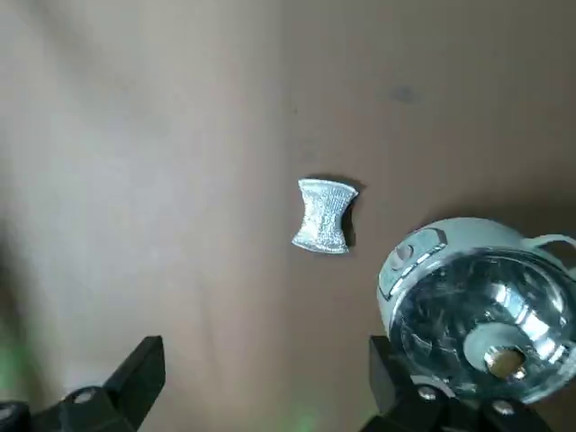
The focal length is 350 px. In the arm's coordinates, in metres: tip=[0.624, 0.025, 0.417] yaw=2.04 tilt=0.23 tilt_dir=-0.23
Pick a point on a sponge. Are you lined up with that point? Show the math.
Sponge: at (324, 216)
Spot straight below the gripper: (323, 177)
Error right in the image ~ 0.003 m
Error up in the image ~ -0.060 m
Image right, in the arm's axes = (cos(yaw), sin(yaw)) = (cos(2.04), sin(2.04)) = (-0.452, 0.892)
Image up, in the arm's axes = (-sin(yaw), cos(yaw)) = (-0.892, -0.452)
Move = error right * image right + error up * image up = 0.003 * (-0.452, 0.892) + (-0.060) * (-0.892, -0.452) = (0.052, 0.030) m
New position = tip + move = (0.624, 0.025) + (0.052, 0.030) = (0.676, 0.055) m
Length of the move = sqrt(0.052**2 + 0.030**2) = 0.060 m
Lined up (within 0.02 m)? 0.060 >= 0.02, so no
